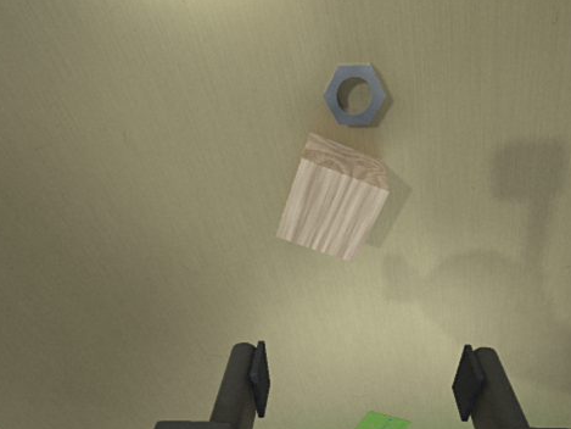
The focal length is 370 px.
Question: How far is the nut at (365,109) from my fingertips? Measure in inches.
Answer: 6.3

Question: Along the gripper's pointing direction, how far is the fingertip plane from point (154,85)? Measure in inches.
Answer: 6.5

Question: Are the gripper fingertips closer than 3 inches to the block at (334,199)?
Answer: no

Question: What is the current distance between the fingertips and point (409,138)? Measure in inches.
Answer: 6.7

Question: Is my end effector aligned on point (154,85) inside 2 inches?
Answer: no

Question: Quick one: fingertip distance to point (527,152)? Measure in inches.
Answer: 8.0

